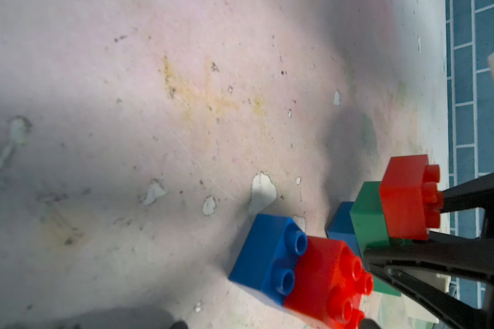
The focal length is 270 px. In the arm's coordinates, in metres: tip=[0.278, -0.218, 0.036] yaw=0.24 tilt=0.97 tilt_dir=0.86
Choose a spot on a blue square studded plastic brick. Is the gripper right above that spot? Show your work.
Blue square studded plastic brick: at (265, 255)
Where the gripper would land: (229, 304)
Error right in the picture ≈ 0.007 m
Error up in the picture ≈ 0.020 m
Picture right, in the arm's axes = (cos(yaw), sin(yaw)) = (cos(0.24), sin(0.24)) = (0.971, 0.238)
Picture up, in the arm's axes = (-sin(yaw), cos(yaw)) = (-0.238, 0.971)
Move = error right * picture right + error up * picture up = 0.007 * (0.971, 0.238) + 0.020 * (-0.238, 0.971) = (0.002, 0.021) m
Target = tip + move = (0.278, -0.218) + (0.002, 0.021) = (0.280, -0.197) m
Distance to move = sqrt(0.002^2 + 0.021^2) = 0.021 m
Lined up (within 0.02 m)? 0.021 >= 0.02, so no
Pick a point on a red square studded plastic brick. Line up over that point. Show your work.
Red square studded plastic brick: at (325, 283)
Where the gripper would land: (229, 304)
Error right in the picture ≈ 0.020 m
Error up in the picture ≈ 0.011 m
Picture right, in the arm's axes = (cos(yaw), sin(yaw)) = (cos(0.24), sin(0.24)) = (0.971, 0.238)
Picture up, in the arm's axes = (-sin(yaw), cos(yaw)) = (-0.238, 0.971)
Move = error right * picture right + error up * picture up = 0.020 * (0.971, 0.238) + 0.011 * (-0.238, 0.971) = (0.017, 0.015) m
Target = tip + move = (0.278, -0.218) + (0.017, 0.015) = (0.295, -0.203) m
Distance to move = sqrt(0.017^2 + 0.015^2) = 0.023 m
Lined up before the move (within 0.02 m)? 0.023 >= 0.02, so no
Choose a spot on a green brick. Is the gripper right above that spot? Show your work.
Green brick: at (364, 206)
Where the gripper would land: (229, 304)
Error right in the picture ≈ 0.080 m
Error up in the picture ≈ 0.034 m
Picture right, in the arm's axes = (cos(yaw), sin(yaw)) = (cos(0.24), sin(0.24)) = (0.971, 0.238)
Picture up, in the arm's axes = (-sin(yaw), cos(yaw)) = (-0.238, 0.971)
Move = error right * picture right + error up * picture up = 0.080 * (0.971, 0.238) + 0.034 * (-0.238, 0.971) = (0.070, 0.052) m
Target = tip + move = (0.278, -0.218) + (0.070, 0.052) = (0.348, -0.166) m
Distance to move = sqrt(0.070^2 + 0.052^2) = 0.087 m
Lined up (within 0.02 m)? 0.087 >= 0.02, so no
